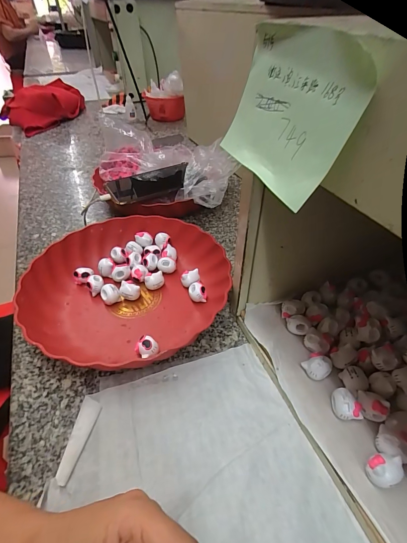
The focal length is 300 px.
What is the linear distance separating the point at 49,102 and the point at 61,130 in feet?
0.466

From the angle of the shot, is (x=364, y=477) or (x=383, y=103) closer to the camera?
(x=383, y=103)

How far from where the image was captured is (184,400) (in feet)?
0.934

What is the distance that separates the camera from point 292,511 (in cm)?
22.2

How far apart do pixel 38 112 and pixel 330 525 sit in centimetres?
121.9

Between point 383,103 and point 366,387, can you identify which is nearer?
point 383,103

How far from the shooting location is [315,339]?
298 millimetres

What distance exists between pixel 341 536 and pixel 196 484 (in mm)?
109

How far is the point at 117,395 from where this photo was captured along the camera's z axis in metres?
0.290

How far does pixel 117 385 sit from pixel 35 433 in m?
0.079

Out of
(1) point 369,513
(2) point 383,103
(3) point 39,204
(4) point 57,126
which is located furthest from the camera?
(4) point 57,126

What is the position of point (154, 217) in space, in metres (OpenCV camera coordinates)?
(-0.072, -0.080, 0.441)

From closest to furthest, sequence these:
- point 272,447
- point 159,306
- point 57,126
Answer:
point 272,447
point 159,306
point 57,126

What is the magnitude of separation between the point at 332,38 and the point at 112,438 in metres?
0.317

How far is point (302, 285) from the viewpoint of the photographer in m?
0.342

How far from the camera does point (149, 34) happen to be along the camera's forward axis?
3.306ft

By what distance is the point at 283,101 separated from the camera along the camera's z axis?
161mm

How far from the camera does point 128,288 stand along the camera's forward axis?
371 mm

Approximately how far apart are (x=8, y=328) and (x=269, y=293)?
21.07 inches

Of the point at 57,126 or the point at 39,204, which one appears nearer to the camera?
the point at 39,204

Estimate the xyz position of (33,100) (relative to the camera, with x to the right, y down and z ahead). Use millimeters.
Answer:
(-555, -556, 966)

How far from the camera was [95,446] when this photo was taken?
26.1 cm

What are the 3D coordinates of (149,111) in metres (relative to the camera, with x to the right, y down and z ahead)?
(-0.182, -0.533, 0.988)
